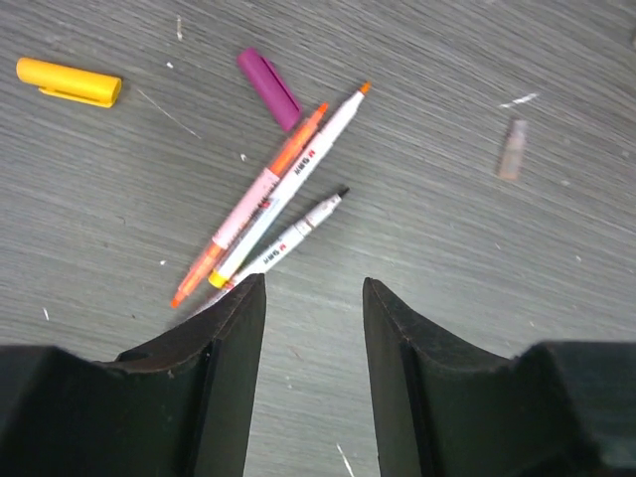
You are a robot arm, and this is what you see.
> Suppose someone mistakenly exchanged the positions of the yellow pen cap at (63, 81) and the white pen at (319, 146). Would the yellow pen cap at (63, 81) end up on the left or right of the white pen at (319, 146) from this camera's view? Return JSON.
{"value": "right"}
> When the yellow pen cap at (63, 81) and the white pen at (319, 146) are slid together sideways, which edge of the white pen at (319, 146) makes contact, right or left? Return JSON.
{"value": "left"}
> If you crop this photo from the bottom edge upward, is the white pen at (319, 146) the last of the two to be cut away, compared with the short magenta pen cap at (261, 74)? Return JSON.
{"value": "no"}
